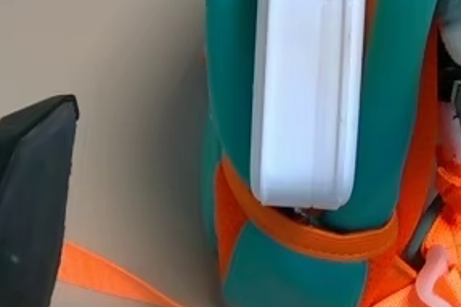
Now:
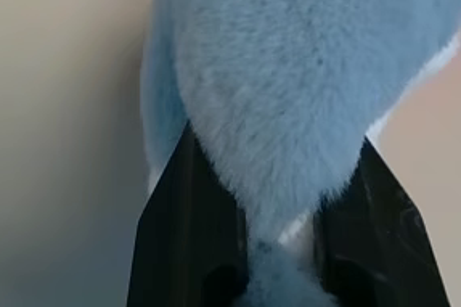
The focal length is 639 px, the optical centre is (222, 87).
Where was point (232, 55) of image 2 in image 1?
out of view
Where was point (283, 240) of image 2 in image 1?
out of view
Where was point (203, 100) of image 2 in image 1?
out of view
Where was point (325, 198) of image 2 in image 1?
out of view
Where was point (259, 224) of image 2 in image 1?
out of view
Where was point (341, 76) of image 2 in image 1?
out of view
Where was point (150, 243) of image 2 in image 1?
on the gripper
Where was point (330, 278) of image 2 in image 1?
on the gripper
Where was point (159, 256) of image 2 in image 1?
on the gripper
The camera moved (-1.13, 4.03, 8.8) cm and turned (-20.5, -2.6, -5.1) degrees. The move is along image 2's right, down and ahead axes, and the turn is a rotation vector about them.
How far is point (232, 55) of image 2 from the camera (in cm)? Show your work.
Same point in image 1: out of view, so can't triangulate
Depth ≈ 9.9 cm
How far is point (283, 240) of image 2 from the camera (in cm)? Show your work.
Same point in image 1: out of view, so can't triangulate
Depth ≈ 8.8 cm
